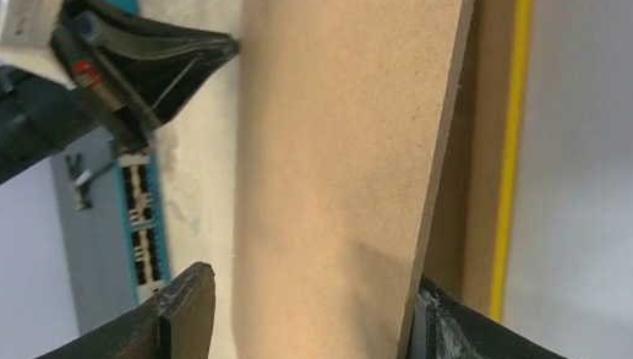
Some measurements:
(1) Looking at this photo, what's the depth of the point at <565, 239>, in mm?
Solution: roughly 210 mm
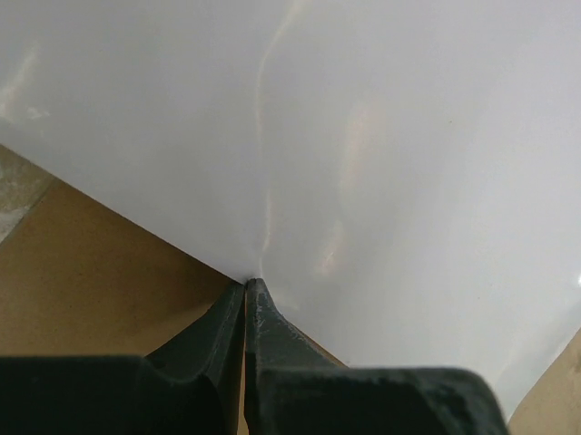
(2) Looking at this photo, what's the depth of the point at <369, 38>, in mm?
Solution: roughly 153 mm
